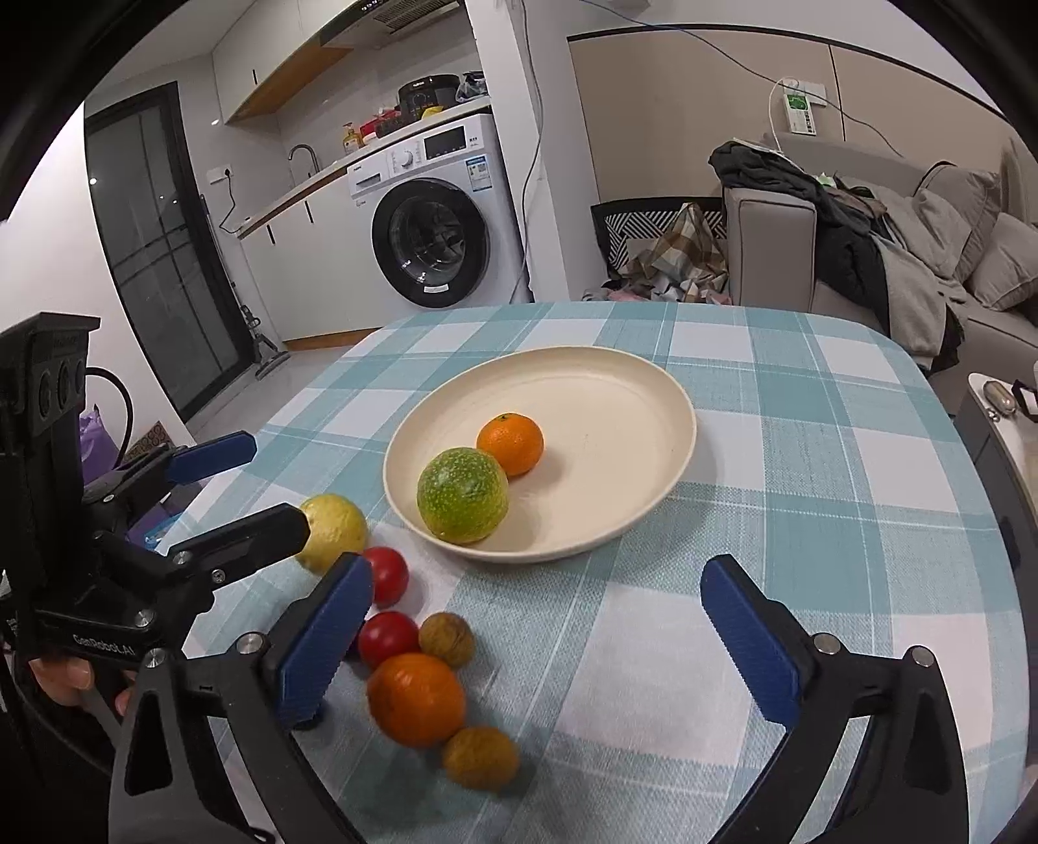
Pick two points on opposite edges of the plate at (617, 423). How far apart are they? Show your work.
Physical size ≈ 18.9 cm
Edges: (387, 497), (694, 411)
Size in pixels = √((694 - 387)² + (497 - 411)²) = 319 px
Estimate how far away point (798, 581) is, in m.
0.156
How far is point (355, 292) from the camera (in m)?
1.614
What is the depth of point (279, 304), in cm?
188.8
